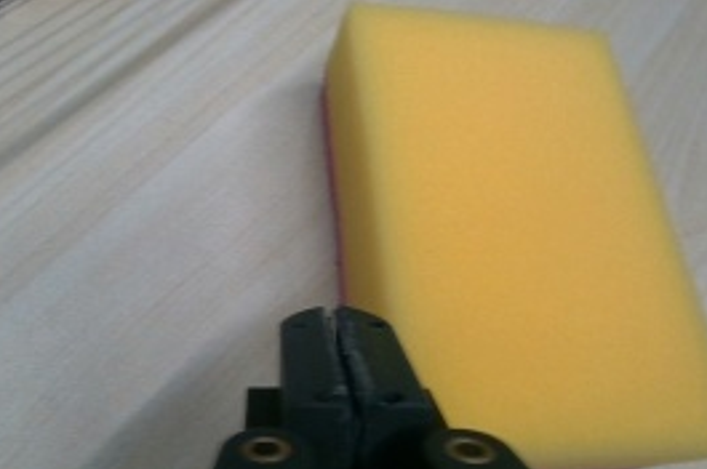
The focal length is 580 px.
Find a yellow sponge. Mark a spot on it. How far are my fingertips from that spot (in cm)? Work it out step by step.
Where the fingertips would meet: pixel (329, 355), depth ≈ 11.4 cm
Yellow sponge: pixel (513, 259), depth ≈ 12.1 cm
Forward = object depth − fingertip depth = 12.1 − 11.4 = 0.7 cm
Right of the fingertips ≈ 3.9 cm
Down from the fingertips ≈ -2.0 cm
Total distance = √(forward² + right² + down²) = √(0.7² + 3.9² + (-2.0)²) = 4.4 cm
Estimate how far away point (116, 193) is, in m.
0.142
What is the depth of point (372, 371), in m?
0.083
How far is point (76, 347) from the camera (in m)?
0.127
